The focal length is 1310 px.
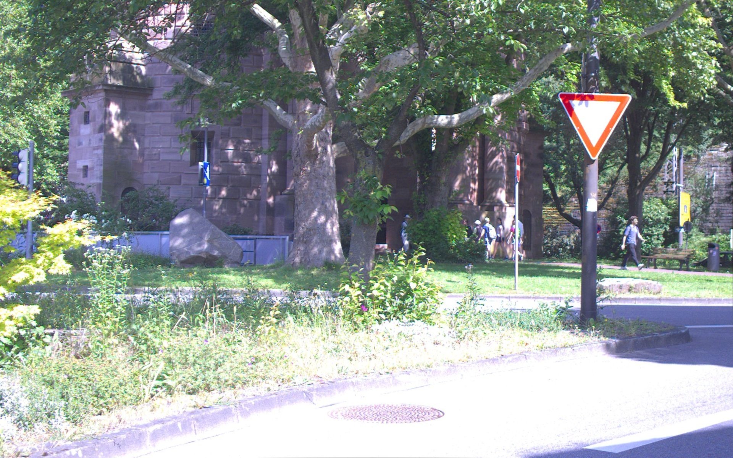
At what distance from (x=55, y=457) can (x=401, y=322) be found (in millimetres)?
6538

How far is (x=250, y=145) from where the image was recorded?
51.1 m

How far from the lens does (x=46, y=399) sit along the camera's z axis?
8.14 m

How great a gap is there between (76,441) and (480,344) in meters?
5.73

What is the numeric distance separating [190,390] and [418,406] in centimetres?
179

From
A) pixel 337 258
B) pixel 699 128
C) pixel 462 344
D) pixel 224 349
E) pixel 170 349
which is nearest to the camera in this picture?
pixel 224 349

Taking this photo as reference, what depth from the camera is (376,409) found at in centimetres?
996

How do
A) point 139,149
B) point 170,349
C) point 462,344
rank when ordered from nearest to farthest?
1. point 170,349
2. point 462,344
3. point 139,149

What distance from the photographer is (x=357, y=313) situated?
12.9 meters

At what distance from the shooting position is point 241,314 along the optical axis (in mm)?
13744

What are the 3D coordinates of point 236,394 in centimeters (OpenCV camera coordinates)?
(-93, 123, 948)

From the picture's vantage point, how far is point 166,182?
51.1m

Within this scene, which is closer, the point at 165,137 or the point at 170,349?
the point at 170,349

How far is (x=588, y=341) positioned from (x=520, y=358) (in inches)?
59.4

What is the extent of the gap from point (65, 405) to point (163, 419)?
0.62m

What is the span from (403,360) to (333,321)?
2.31ft

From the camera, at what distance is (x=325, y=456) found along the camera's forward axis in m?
8.13

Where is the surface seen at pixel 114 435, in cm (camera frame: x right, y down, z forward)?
(-152, 128, 798)

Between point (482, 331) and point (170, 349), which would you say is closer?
point (170, 349)

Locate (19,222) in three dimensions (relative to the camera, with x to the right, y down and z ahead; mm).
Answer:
(-2844, -16, 10801)

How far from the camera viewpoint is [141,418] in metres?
8.36

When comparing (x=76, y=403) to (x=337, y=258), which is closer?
(x=76, y=403)

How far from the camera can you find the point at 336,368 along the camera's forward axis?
10.4 metres
